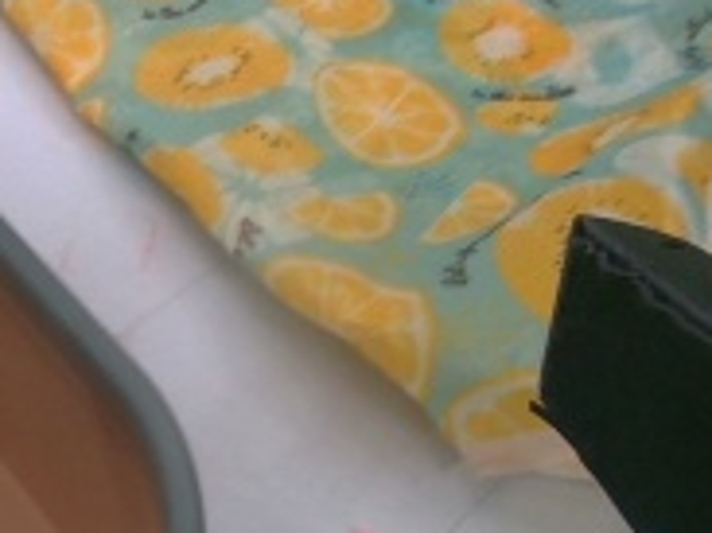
1. Work out how far point column 686, row 324 is from the camera's viewpoint. I need it in inches. Reply in plain English.
Roughly 3.6 in.
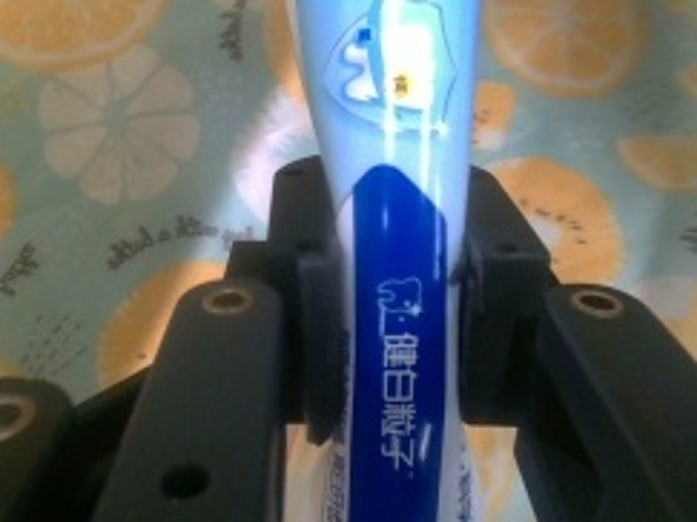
2. Work out how far the toothpaste tube at pixel column 400, row 213 is from the camera's viewpoint. I need it in inches. Reply in plain English.
Roughly 3.4 in.
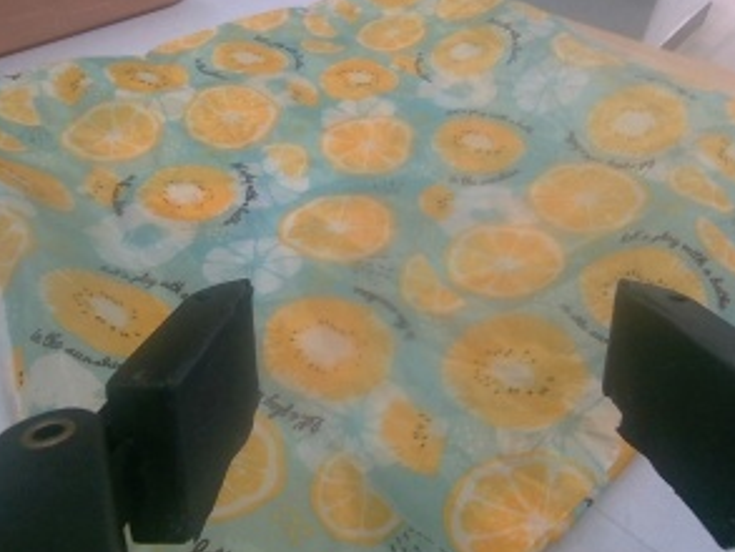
3. Work out how far the bag at pixel column 405, row 222 is from the camera's viewpoint. I need it in inches. Reply in plain English.
Roughly 9.7 in.
